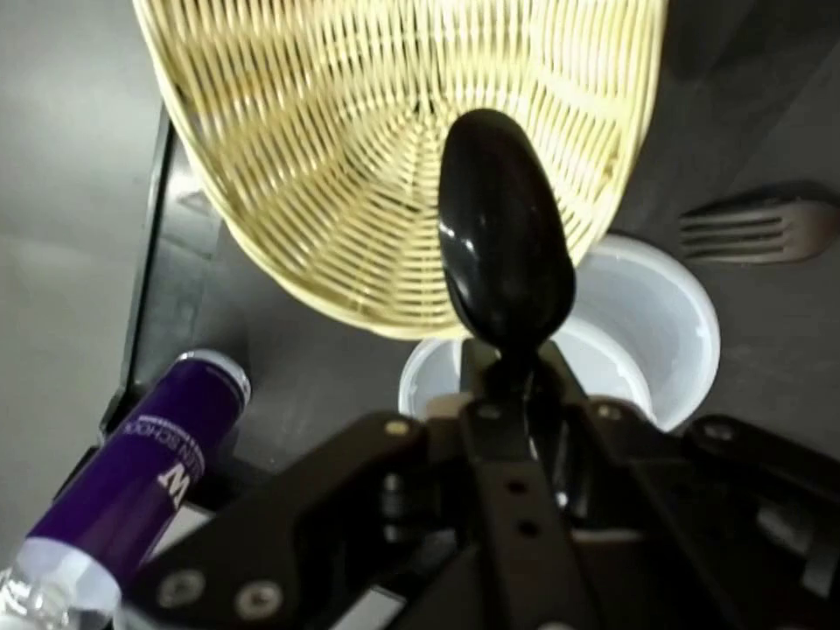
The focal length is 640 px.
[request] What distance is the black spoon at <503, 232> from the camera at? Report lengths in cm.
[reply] The black spoon at <503, 232> sits about 14.7 centimeters away.
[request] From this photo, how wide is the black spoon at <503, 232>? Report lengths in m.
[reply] Approximately 0.029 meters.
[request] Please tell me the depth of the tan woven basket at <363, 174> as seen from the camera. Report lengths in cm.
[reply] 27.8 centimeters, roughly.
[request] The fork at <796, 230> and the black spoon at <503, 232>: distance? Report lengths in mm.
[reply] My estimate is 168 millimeters.
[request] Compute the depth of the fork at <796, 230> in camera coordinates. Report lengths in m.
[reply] 0.250 meters.
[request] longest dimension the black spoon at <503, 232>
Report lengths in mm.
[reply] I'd put the black spoon at <503, 232> at 61 millimeters.
